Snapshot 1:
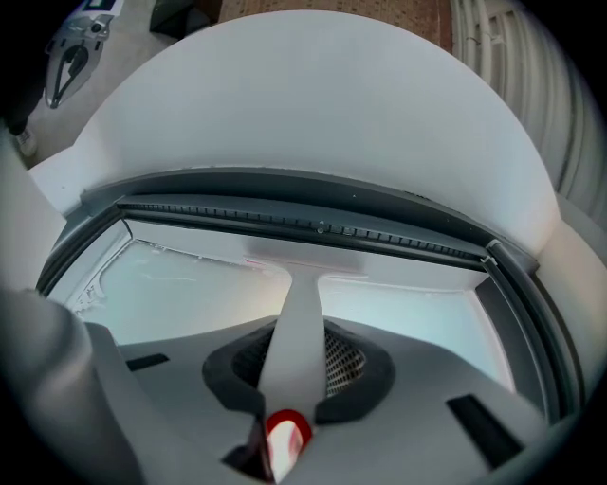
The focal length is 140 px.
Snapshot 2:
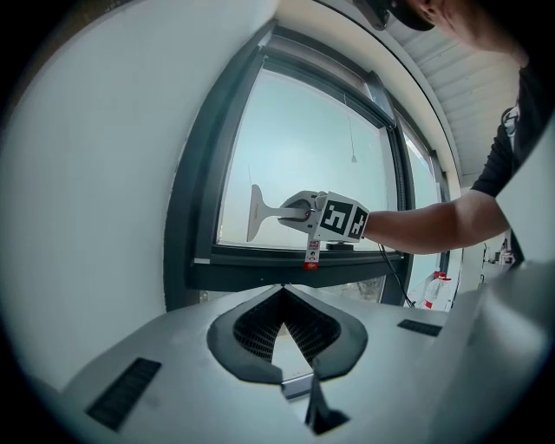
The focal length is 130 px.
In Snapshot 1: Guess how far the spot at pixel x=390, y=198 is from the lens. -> 167 mm.
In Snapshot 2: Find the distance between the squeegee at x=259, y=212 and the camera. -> 321 mm.
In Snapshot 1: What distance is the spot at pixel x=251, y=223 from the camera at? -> 158 mm.
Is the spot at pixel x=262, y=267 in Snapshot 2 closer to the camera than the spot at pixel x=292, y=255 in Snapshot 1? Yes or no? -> No.
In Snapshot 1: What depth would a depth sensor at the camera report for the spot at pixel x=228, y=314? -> 140 mm.
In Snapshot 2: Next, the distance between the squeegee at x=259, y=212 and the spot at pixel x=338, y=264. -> 278 mm.
